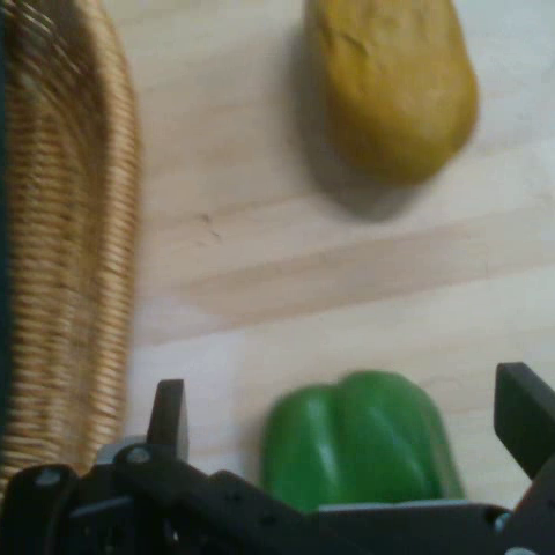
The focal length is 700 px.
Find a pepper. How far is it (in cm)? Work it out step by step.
Position in the image: (360, 446)
Opposite edges: (261, 447), (445, 432)
Size in pixels = √((445 − 261)² + (447 − 432)²) = 185 px
True size ≈ 6.7 cm
Depth = focal length × true size ÷ size in pixels = 700 × 6.7 ÷ 185 = 25.4 cm
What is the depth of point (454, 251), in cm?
28.1
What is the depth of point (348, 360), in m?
0.283
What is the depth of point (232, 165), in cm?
30.2
